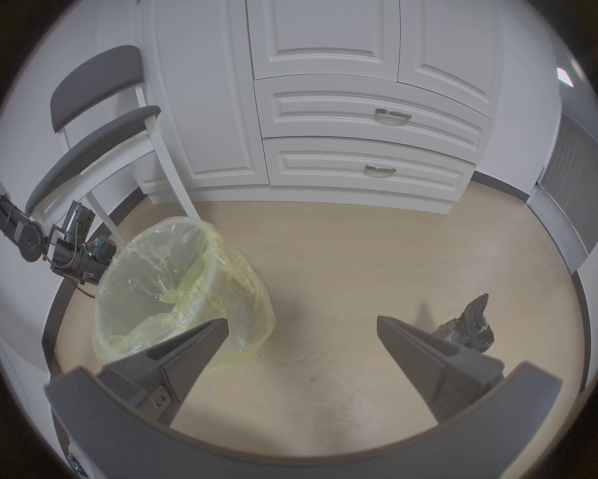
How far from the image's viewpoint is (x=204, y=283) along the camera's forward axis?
0.15 meters

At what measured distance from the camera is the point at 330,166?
1.685 ft

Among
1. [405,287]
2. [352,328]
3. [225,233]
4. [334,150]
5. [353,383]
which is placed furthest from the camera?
[225,233]

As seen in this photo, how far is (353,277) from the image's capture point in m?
0.41

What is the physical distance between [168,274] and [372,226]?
59.4 centimetres

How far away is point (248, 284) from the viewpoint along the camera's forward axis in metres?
0.22

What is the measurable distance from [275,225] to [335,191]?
0.853 ft

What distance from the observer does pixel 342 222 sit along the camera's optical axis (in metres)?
0.56

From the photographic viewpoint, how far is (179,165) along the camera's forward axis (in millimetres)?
555

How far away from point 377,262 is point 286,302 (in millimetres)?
282

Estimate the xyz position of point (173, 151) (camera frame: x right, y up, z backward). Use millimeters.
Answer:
(-515, 363, -505)

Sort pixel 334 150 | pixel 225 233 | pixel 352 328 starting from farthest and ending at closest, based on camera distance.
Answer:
1. pixel 225 233
2. pixel 334 150
3. pixel 352 328

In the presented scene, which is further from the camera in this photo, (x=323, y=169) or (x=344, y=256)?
(x=323, y=169)

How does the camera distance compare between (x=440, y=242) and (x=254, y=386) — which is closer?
(x=254, y=386)

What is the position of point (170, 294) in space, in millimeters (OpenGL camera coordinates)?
(-237, -100, -238)

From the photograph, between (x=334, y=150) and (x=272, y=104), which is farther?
(x=334, y=150)

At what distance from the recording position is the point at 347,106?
363mm

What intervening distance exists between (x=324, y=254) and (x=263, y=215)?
0.29 metres

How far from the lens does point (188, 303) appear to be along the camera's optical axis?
134 millimetres

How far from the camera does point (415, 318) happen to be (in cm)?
32.0

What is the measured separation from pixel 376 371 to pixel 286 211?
1.846 ft

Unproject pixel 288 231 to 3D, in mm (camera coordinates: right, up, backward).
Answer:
(-36, 28, -545)

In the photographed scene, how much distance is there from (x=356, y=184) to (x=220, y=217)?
0.55m
